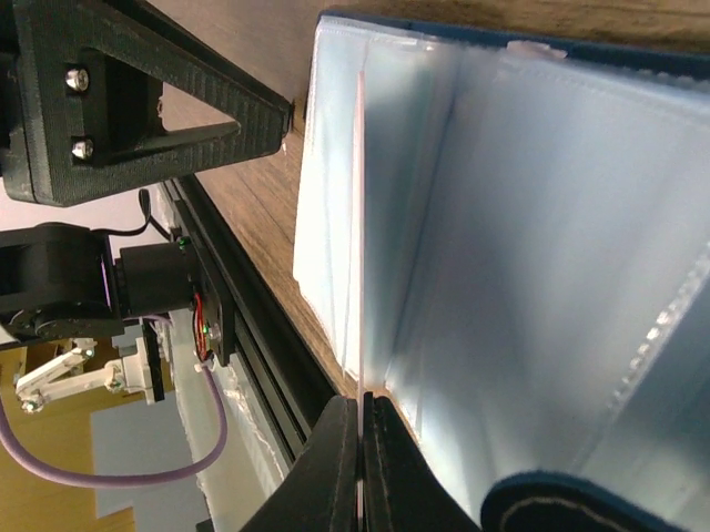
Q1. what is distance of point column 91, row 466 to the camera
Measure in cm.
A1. approximately 326 cm

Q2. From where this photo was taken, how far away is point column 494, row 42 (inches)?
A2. approximately 3 in

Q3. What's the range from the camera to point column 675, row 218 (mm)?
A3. approximately 62 mm

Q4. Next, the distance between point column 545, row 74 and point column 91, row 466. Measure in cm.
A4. approximately 408 cm

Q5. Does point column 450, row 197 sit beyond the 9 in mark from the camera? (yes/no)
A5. no

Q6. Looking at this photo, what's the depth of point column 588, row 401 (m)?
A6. approximately 0.08 m

